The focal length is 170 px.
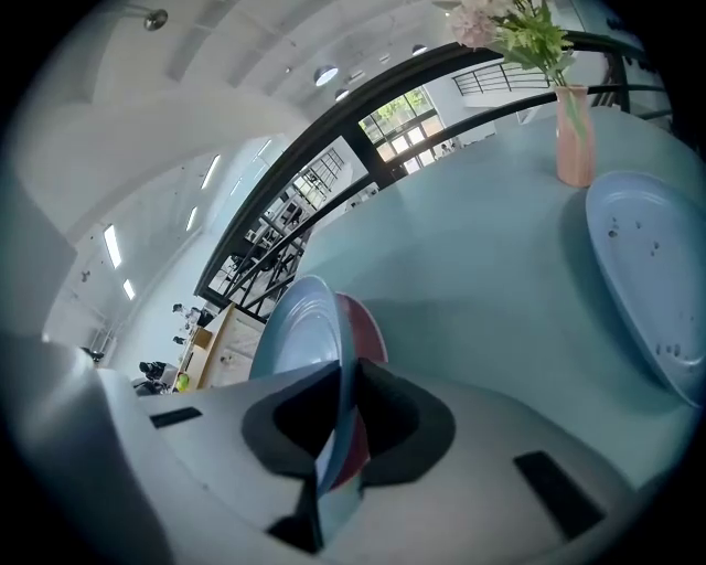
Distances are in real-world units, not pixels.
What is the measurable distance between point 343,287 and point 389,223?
15.4cm

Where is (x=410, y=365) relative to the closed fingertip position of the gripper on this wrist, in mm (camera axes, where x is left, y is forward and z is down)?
(-65, 40, 33)

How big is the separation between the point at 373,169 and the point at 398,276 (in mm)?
412

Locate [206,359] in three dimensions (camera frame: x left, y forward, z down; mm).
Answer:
(802, 693, 449)

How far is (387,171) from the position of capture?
1.512ft

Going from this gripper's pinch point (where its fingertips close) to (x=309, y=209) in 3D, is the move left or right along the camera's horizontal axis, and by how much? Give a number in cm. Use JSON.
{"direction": "left", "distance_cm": 87.4}

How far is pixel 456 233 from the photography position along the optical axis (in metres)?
0.201

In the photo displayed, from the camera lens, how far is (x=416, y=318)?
17.3cm

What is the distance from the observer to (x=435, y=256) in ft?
0.666

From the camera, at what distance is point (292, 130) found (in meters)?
3.638

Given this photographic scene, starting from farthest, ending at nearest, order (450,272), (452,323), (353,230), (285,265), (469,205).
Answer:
1. (285,265)
2. (353,230)
3. (469,205)
4. (450,272)
5. (452,323)

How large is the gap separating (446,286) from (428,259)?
49 millimetres

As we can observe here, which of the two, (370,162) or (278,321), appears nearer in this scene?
(278,321)

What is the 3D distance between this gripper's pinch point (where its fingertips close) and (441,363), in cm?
9.6

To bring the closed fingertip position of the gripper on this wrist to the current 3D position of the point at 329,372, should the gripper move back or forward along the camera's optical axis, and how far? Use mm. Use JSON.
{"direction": "back", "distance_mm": 20}

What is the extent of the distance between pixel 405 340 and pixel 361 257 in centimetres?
17.8

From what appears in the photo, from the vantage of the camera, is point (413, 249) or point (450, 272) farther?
point (413, 249)

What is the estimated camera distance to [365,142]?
40.1cm

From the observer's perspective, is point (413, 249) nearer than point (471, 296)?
No

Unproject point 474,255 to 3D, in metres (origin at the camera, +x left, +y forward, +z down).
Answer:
(-0.144, 0.167, -0.027)

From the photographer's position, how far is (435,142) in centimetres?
38.7

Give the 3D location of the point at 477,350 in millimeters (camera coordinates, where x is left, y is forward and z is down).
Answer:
(-109, 117, 63)

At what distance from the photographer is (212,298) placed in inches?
43.69

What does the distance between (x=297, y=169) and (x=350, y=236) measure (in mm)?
318

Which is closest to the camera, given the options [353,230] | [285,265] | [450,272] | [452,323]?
[452,323]

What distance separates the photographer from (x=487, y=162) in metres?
0.231

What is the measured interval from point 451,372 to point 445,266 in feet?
0.392
